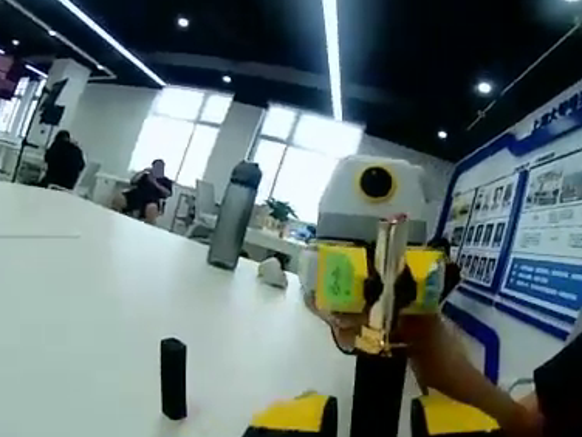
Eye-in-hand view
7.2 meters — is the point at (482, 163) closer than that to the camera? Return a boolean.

true

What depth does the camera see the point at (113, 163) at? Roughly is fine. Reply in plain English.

Measured from the camera, the point at (113, 163) is 5.2 meters away.

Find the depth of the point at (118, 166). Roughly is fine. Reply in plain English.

The point at (118, 166) has a depth from the camera of 5.2 meters.

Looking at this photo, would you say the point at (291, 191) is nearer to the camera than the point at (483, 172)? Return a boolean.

false

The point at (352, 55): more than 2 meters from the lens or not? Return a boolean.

true

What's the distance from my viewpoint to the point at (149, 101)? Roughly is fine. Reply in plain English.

From the viewpoint of this photo, the point at (149, 101) is 5.3 meters away.

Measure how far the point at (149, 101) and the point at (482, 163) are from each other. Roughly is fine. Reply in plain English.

The distance separating the point at (149, 101) and the point at (482, 163) is roughly 5.4 meters.

